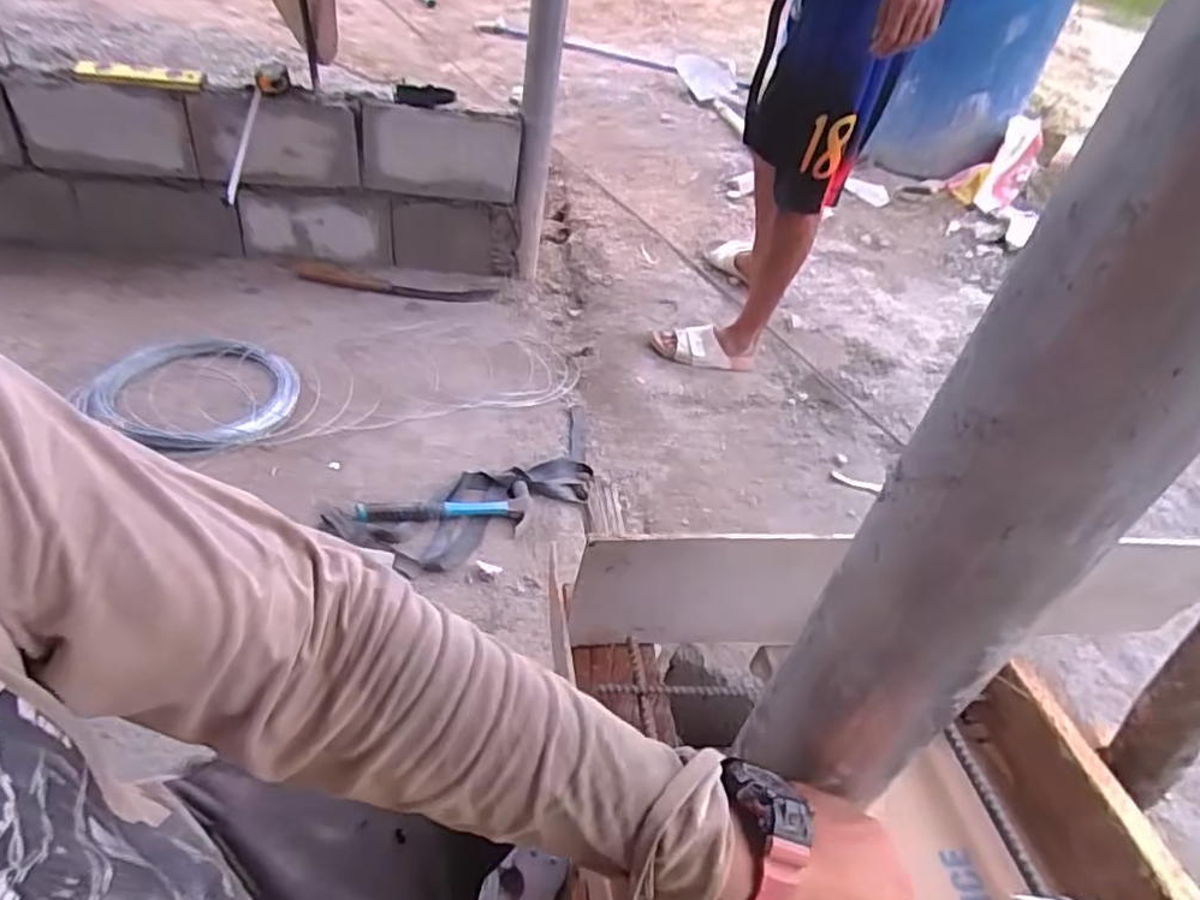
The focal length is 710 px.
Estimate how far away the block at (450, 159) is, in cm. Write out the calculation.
Edges: (362, 145), (518, 161)
True size ≈ 33.8 cm
Size in the image = sqrt((518 - 362)^2 + (161 - 145)^2) = 157 px
Distance = focal length * true size / size in the image = 710 * 33.8 / 157 = 152.9 cm
